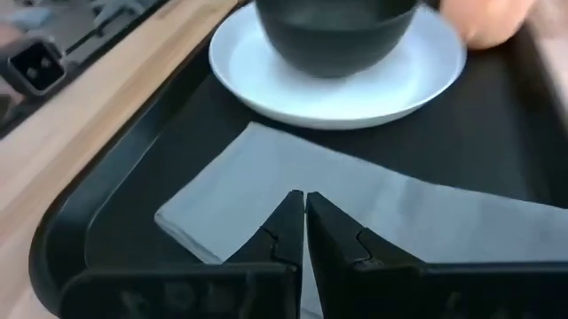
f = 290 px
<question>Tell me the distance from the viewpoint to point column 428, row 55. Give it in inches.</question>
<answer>Approx. 12.0 in.</answer>
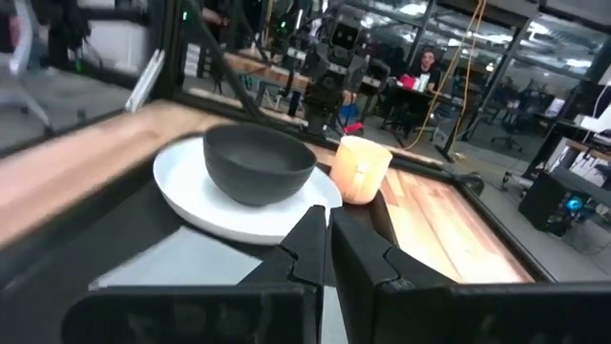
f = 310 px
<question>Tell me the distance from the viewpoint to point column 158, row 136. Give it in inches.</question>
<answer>Approx. 21.0 in.</answer>
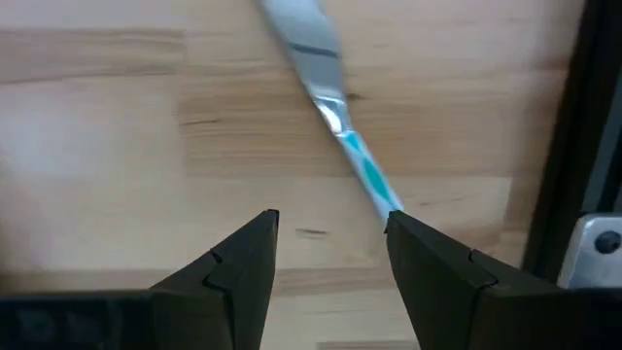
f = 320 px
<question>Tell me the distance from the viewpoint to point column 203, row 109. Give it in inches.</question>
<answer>Approx. 5.0 in.</answer>
